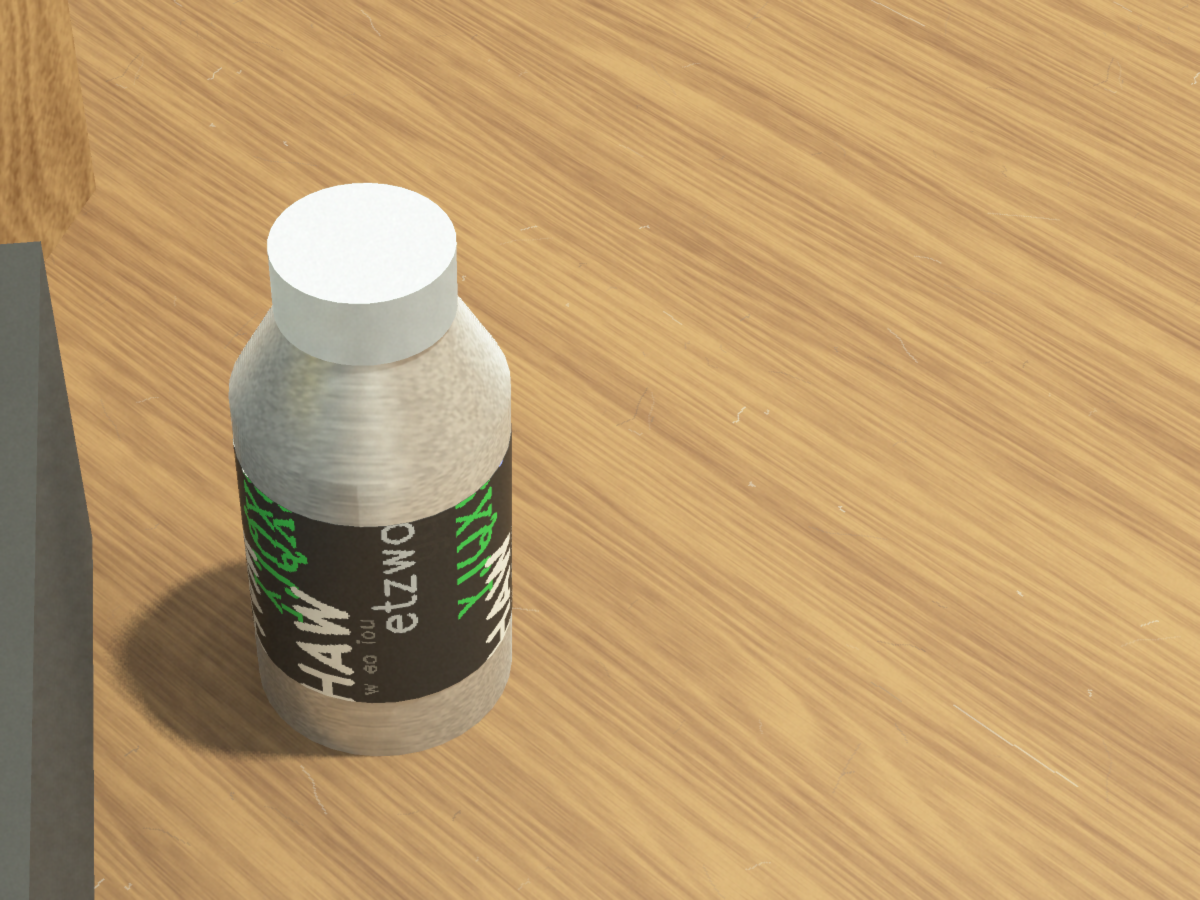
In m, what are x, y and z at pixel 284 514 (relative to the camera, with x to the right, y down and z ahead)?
(-0.052, 0.011, 0.411)

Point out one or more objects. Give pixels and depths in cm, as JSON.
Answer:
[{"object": "bottle", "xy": [374, 478], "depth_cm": 40.0}]

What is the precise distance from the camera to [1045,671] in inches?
18.38

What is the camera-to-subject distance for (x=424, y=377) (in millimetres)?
398

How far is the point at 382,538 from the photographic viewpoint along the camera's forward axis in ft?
1.342

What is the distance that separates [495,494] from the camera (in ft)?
1.379

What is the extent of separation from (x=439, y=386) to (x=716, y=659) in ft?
0.315

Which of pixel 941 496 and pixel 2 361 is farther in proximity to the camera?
pixel 941 496

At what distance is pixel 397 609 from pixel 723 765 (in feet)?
0.229

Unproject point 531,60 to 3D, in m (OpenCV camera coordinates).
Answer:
(-0.017, -0.094, 0.603)

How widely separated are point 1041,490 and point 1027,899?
101mm

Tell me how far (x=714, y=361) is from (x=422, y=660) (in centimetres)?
12.2

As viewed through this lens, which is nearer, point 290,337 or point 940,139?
point 290,337

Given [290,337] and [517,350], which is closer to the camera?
[290,337]

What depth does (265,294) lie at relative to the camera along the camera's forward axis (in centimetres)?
53.9

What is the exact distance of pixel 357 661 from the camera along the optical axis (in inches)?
16.95

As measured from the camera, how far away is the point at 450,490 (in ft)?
1.338

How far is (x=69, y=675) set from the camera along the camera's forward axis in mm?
416
